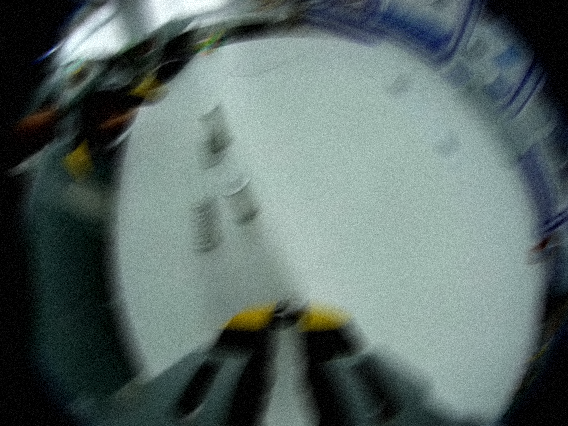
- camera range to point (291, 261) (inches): 6.8
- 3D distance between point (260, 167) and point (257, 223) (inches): 2.7
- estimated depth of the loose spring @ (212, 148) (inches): 8.3
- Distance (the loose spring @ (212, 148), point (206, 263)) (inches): 5.5
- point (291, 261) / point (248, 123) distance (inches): 7.6
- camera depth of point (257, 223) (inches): 7.3
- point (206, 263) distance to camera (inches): 6.7
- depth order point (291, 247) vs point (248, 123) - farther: point (248, 123)
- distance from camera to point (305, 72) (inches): 11.9
